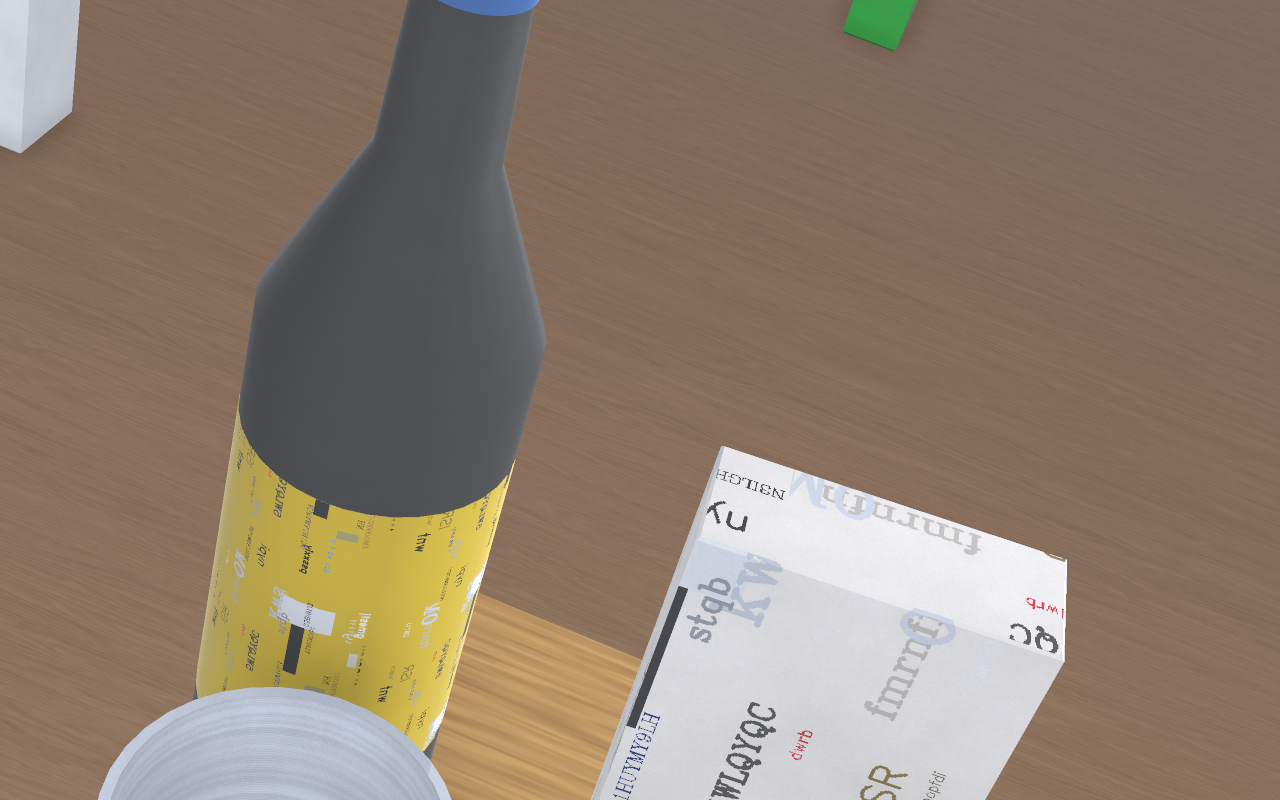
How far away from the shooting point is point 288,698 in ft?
1.662

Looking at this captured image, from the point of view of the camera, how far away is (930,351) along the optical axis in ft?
7.713

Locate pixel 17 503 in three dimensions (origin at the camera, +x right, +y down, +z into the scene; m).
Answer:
(-0.582, 0.097, 1.783)

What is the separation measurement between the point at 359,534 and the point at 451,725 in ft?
0.546

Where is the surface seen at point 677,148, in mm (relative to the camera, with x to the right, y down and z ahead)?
(51, -339, 2569)

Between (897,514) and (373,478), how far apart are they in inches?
5.24

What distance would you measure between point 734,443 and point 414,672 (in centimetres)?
159.0

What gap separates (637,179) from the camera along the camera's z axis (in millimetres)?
2485

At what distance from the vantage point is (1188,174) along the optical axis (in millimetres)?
2884

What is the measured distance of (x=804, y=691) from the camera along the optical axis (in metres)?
0.483

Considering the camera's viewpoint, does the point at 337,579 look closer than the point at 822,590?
No

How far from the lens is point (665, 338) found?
2235 mm

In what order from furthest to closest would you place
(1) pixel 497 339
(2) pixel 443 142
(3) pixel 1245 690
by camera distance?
(3) pixel 1245 690 > (1) pixel 497 339 > (2) pixel 443 142

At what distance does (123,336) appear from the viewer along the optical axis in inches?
78.71

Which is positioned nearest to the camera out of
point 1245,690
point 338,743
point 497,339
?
point 497,339

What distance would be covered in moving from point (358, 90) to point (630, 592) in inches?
35.70

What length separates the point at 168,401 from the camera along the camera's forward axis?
1940 millimetres

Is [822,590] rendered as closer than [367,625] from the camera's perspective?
Yes

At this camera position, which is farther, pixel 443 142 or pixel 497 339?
pixel 497 339

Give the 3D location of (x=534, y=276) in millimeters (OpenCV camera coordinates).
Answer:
(-125, -147, 2264)

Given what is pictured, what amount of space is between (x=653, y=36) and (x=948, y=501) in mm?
980

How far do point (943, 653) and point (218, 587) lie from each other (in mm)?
205

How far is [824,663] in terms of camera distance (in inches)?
18.72
